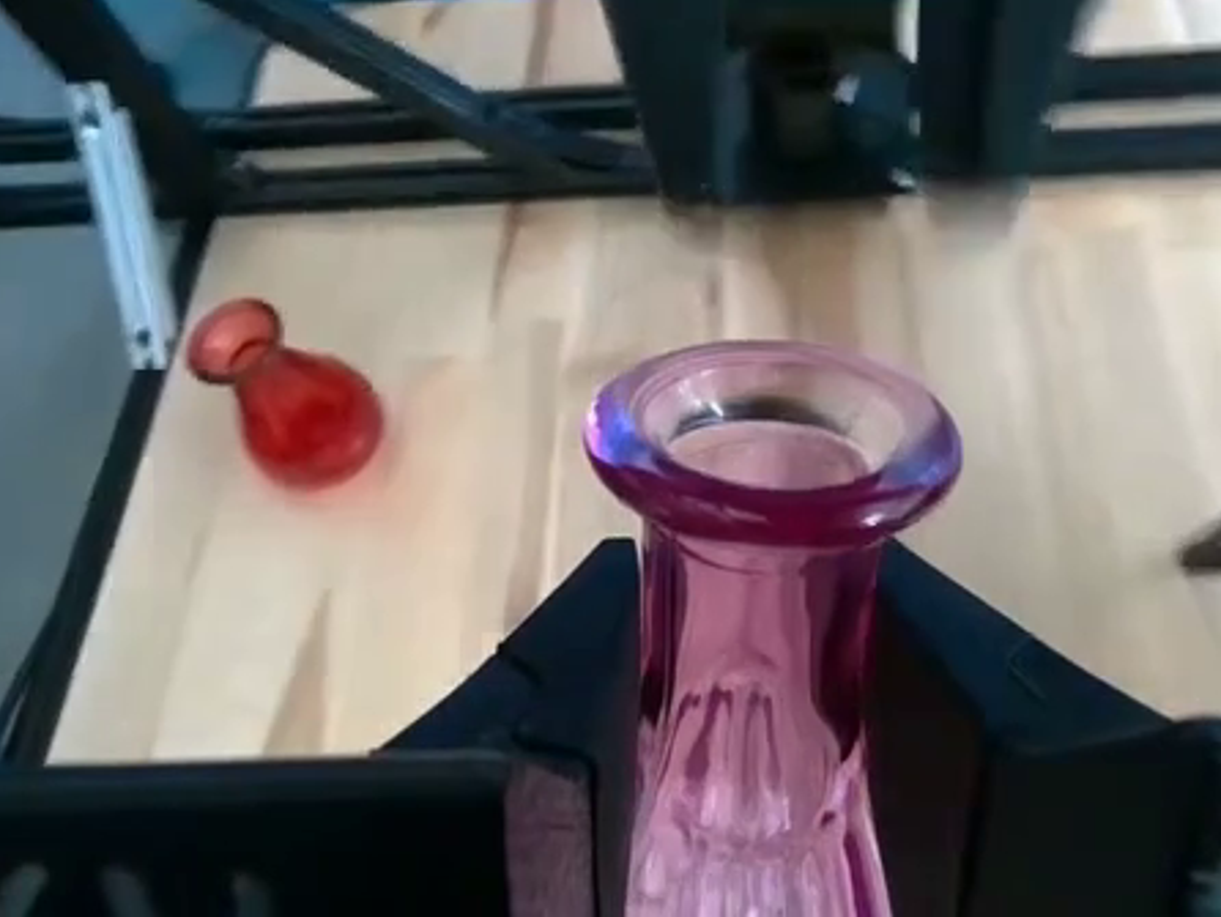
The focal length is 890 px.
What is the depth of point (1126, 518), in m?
0.406
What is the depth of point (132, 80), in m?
0.468
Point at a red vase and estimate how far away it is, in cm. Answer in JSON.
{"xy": [310, 406], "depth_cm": 42.9}
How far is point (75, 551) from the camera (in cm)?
45.9
